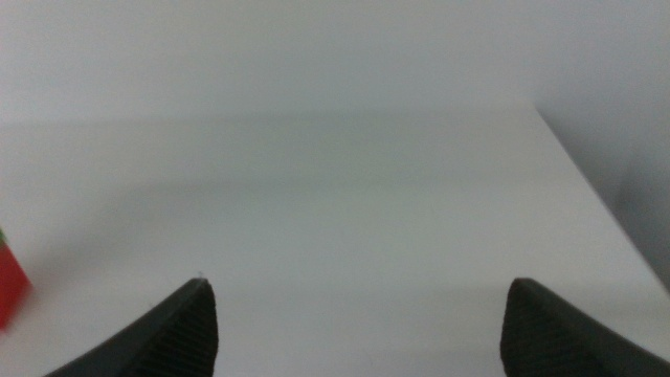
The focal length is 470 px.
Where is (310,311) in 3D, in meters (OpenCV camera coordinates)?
(-0.018, 0.089, 0.338)

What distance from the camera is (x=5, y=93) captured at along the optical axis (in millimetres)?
649

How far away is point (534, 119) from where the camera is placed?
571 mm

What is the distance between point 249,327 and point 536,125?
41.3cm

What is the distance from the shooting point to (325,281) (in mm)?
362

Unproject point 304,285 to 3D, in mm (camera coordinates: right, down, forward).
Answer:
(-24, 74, 359)

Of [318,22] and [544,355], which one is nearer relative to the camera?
[544,355]

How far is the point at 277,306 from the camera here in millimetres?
343

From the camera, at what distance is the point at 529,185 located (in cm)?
45.8

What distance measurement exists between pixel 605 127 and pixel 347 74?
0.356m

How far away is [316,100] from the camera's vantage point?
25.15 inches

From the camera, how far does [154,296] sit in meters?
0.357

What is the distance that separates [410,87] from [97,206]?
39.7 cm

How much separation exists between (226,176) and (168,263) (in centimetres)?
13.6

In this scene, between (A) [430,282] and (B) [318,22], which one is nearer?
(A) [430,282]

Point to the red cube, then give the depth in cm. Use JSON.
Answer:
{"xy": [8, 285], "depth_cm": 35.1}

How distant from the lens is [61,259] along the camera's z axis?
39.8cm

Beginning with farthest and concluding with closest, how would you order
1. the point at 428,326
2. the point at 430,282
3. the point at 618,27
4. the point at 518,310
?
the point at 618,27 > the point at 430,282 > the point at 428,326 > the point at 518,310
